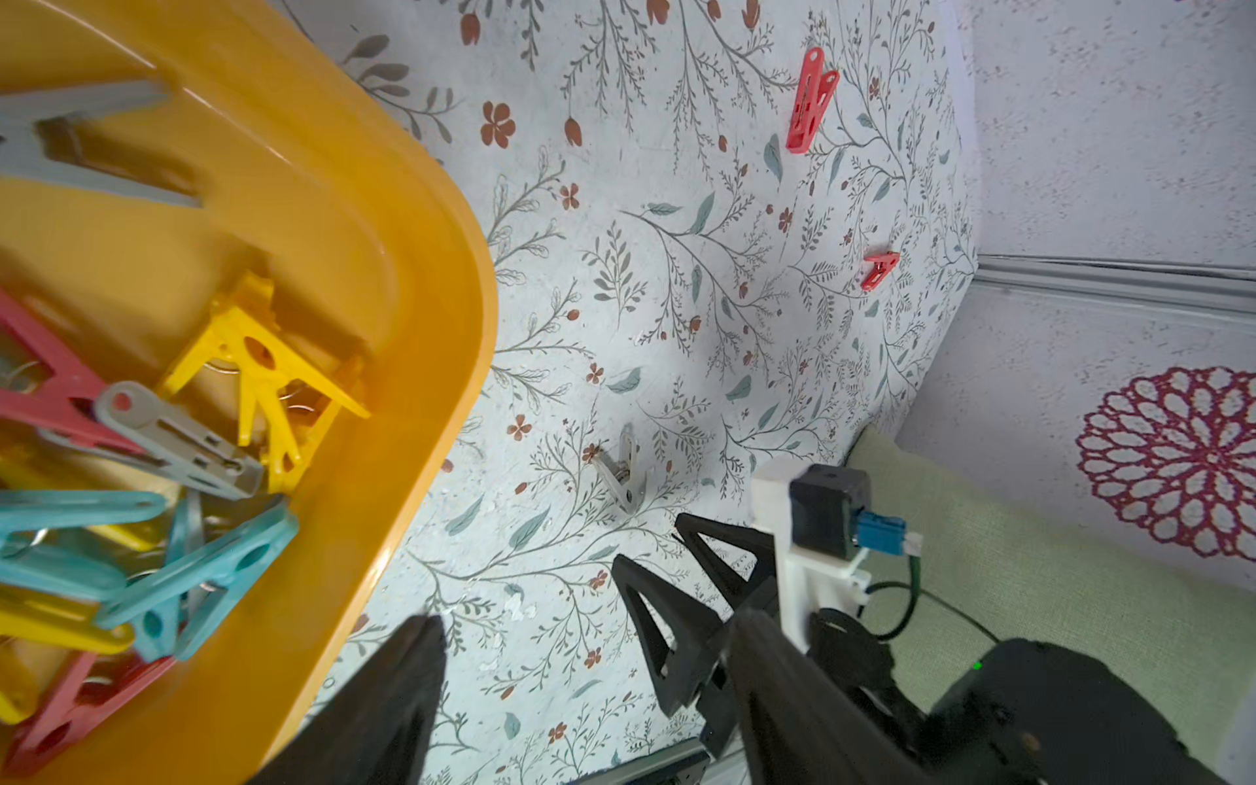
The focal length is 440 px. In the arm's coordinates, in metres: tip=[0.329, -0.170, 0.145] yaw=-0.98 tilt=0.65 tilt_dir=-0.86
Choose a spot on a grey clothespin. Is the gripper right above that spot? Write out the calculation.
Grey clothespin: pixel (621, 475)
Where the gripper would land: (408, 404)
Offset right in the picture ~ 0.129 m
Offset up in the picture ~ -0.086 m
Picture right, in the arm's axes = (cos(yaw), sin(yaw)) = (cos(-0.98), sin(-0.98)) = (0.557, -0.830)
Picture up, in the arm's axes = (-sin(yaw), cos(yaw)) = (0.830, 0.557)
Move = offset right * picture right + offset up * picture up = 0.129 * (0.557, -0.830) + (-0.086) * (0.830, 0.557) = (0.000, -0.155) m
Target = tip + move = (0.329, -0.170) + (0.000, -0.155) = (0.329, -0.325) m
Distance to move = sqrt(0.000**2 + (-0.155)**2) = 0.155 m
Lined up (within 0.02 m)? 0.155 >= 0.02, so no
